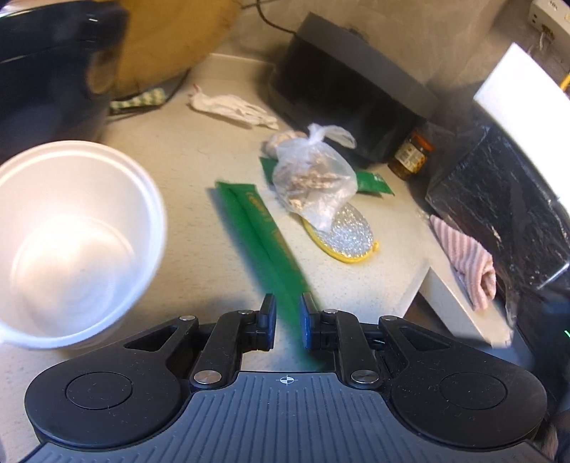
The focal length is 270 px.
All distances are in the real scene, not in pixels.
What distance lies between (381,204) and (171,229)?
0.386m

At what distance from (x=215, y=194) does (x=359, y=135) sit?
0.293 meters

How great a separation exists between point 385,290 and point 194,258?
0.247m

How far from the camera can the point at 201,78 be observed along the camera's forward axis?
0.502 metres

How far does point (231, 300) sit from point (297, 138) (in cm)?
22.5

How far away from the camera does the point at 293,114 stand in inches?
19.57

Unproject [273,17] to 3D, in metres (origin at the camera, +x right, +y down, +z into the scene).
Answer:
(-0.029, -0.526, 0.480)

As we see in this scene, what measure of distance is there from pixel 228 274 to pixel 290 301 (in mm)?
64

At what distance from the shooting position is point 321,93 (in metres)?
0.441

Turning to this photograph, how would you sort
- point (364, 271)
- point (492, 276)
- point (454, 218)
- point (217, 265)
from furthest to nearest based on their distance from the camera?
point (454, 218) > point (492, 276) > point (364, 271) > point (217, 265)

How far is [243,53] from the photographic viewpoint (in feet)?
1.745

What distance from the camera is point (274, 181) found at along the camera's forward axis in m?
0.342

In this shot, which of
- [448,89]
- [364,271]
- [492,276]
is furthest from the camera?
[448,89]

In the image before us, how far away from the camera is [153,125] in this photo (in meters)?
0.331

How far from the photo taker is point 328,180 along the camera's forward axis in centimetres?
32.5

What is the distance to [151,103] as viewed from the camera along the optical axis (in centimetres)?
32.9

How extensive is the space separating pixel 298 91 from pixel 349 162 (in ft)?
0.566

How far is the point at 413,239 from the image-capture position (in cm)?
46.9

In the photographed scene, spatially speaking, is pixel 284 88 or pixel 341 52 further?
pixel 284 88

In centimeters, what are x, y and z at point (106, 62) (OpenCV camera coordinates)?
(-14.3, -13.9, 14.2)

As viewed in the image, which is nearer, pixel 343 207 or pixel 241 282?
pixel 241 282

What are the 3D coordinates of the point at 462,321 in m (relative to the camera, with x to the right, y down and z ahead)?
(0.341, 0.164, 0.414)

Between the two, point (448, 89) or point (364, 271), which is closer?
point (364, 271)
